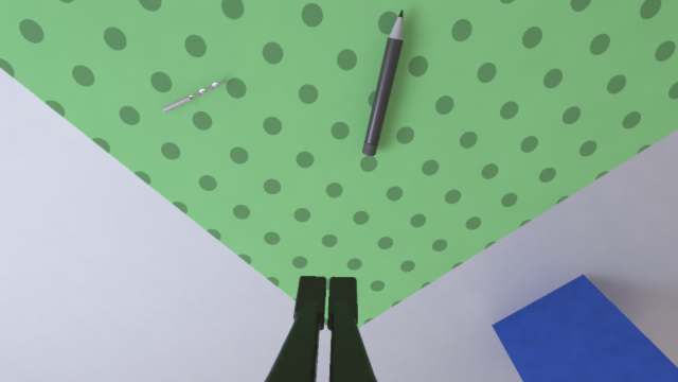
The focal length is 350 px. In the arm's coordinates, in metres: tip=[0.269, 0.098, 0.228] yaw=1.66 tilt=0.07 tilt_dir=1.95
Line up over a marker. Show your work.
Marker: pixel (384, 87)
Where the gripper would land: (321, 113)
Offset right in the picture ≈ 0.053 m
Offset up in the picture ≈ 0.025 m
Picture right, in the arm's axes = (cos(yaw), sin(yaw)) = (cos(1.66), sin(1.66)) = (-0.089, 0.996)
Picture up, in the arm's axes = (-sin(yaw), cos(yaw)) = (-0.996, -0.089)
Move = offset right * picture right + offset up * picture up = 0.053 * (-0.089, 0.996) + 0.025 * (-0.996, -0.089) = (-0.030, 0.051) m
Target = tip + move = (0.269, 0.098) + (-0.030, 0.051) = (0.239, 0.149) m
Distance to move = sqrt((-0.030)^2 + 0.051^2) = 0.059 m
Lined up before moving (within 0.02 m)? 0.059 >= 0.02, so no
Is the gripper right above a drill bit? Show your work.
Drill bit: pixel (191, 97)
Where the gripper would land: (321, 113)
Offset right in the picture ≈ -0.109 m
Offset up in the picture ≈ 0.015 m
Picture right, in the arm's axes = (cos(yaw), sin(yaw)) = (cos(1.66), sin(1.66)) = (-0.089, 0.996)
Picture up, in the arm's axes = (-sin(yaw), cos(yaw)) = (-0.996, -0.089)
Move = offset right * picture right + offset up * picture up = -0.109 * (-0.089, 0.996) + 0.015 * (-0.996, -0.089) = (-0.005, -0.110) m
Target = tip + move = (0.269, 0.098) + (-0.005, -0.110) = (0.264, -0.012) m
Distance to move = sqrt((-0.005)^2 + (-0.110)^2) = 0.110 m
Lined up (within 0.02 m)? 0.110 >= 0.02, so no
